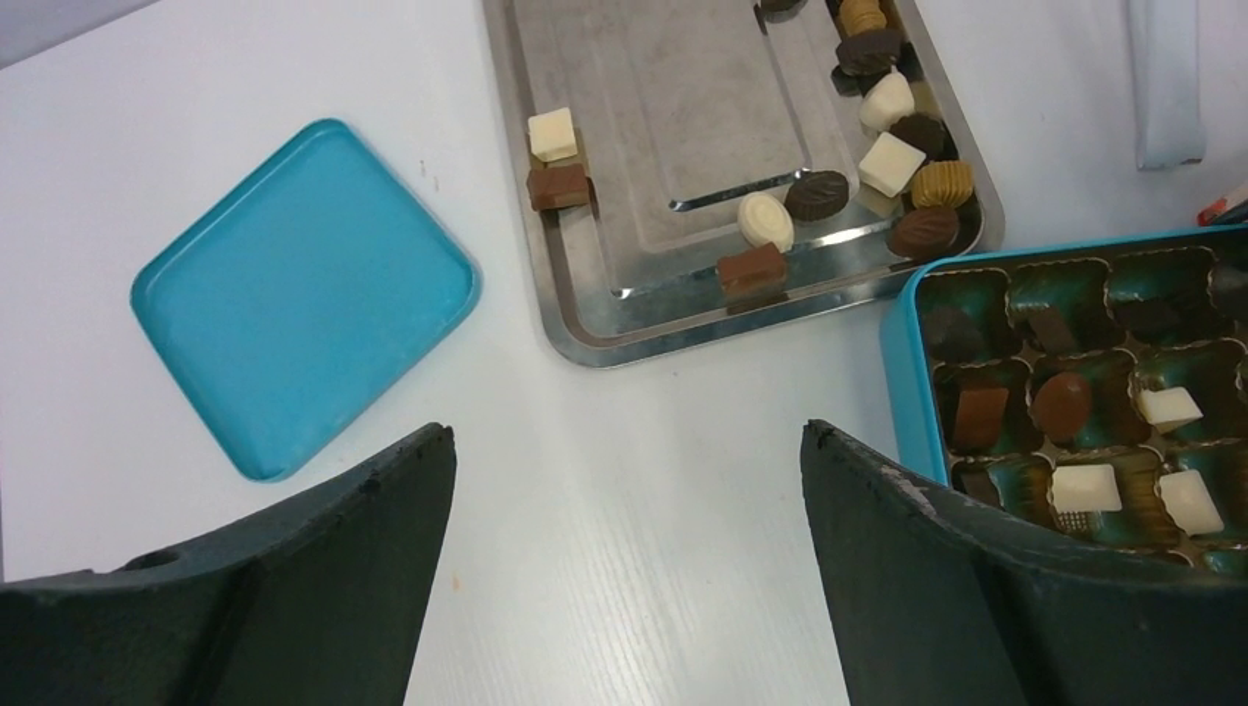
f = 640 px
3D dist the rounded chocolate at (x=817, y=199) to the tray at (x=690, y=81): 4.6 inches.
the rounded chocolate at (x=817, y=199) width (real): 1.3 inches.
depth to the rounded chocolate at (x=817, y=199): 13.9 inches.
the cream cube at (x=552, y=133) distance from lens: 15.3 inches.
